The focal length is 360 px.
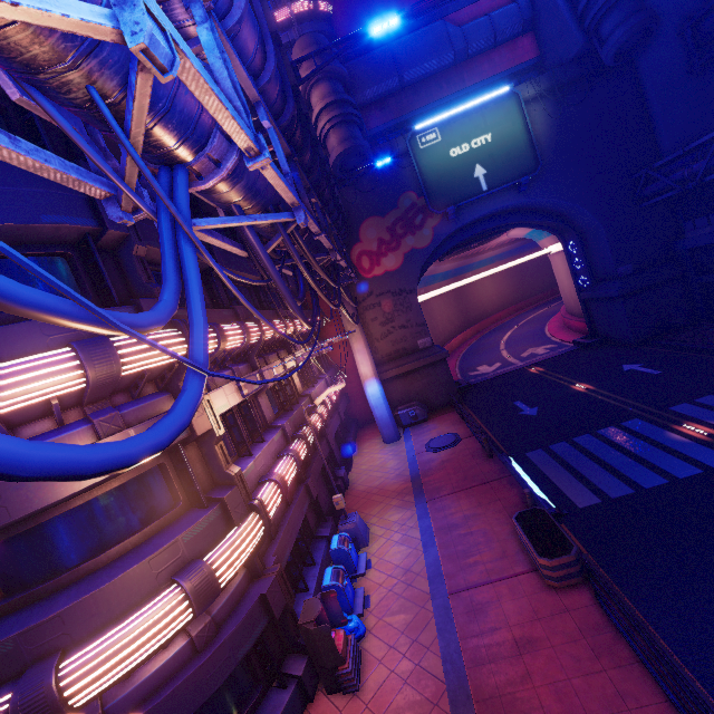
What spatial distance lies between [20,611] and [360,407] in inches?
933

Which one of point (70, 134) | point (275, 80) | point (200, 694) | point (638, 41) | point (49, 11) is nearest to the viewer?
point (49, 11)

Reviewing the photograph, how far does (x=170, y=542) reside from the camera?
6930mm

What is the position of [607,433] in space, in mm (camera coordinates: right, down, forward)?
(10781, 3290, 15367)

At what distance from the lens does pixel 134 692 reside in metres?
6.45

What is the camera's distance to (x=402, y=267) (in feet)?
83.4

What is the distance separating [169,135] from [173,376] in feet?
18.3

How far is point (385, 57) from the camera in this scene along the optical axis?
82.4 ft

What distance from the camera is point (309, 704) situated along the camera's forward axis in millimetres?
8477

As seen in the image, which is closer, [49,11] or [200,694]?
[49,11]

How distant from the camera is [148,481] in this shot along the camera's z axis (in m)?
7.55

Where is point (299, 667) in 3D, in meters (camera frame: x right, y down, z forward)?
(-1.39, 7.51, 8.62)

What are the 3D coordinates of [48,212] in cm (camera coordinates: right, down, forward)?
(-574, -269, 664)

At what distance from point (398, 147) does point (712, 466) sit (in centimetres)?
2332

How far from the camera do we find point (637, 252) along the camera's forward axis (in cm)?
2420

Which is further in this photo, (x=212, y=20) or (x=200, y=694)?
(x=200, y=694)

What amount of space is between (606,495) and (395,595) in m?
7.62

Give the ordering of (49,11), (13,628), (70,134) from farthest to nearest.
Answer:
(13,628), (70,134), (49,11)

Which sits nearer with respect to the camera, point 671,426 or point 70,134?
point 70,134

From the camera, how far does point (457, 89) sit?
25578 millimetres

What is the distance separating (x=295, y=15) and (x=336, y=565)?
43.5 metres

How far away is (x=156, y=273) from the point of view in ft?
33.9

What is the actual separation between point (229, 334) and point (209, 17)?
23.4 feet
